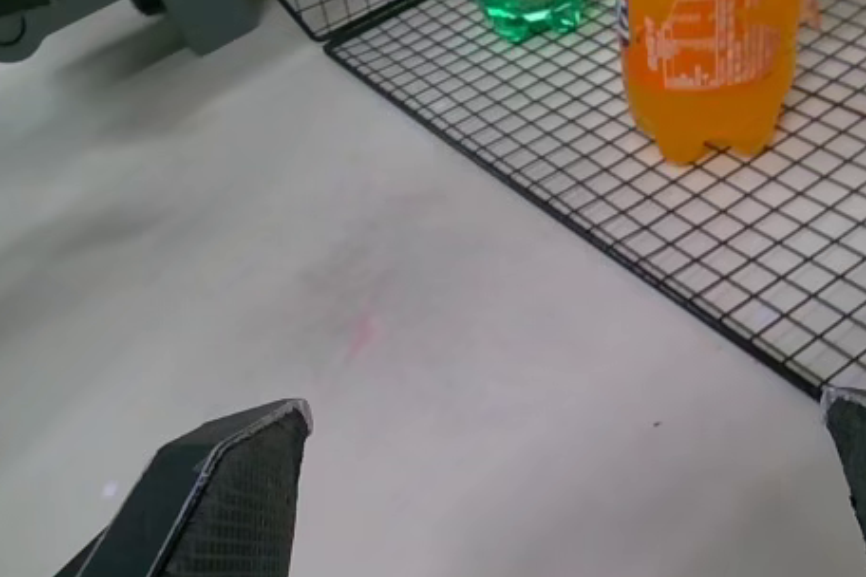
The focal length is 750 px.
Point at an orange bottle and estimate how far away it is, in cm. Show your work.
Pixel: (707, 0)
Edges: (621, 48), (794, 48)
Span in pixels = 794 − 621 = 173 px
Real span ≈ 6.0 cm
Depth = focal length × real span ÷ span in pixels = 750 × 6.0 ÷ 173 = 26.0 cm
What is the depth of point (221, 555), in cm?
7.2
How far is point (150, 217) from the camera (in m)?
0.349
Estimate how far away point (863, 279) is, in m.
0.238
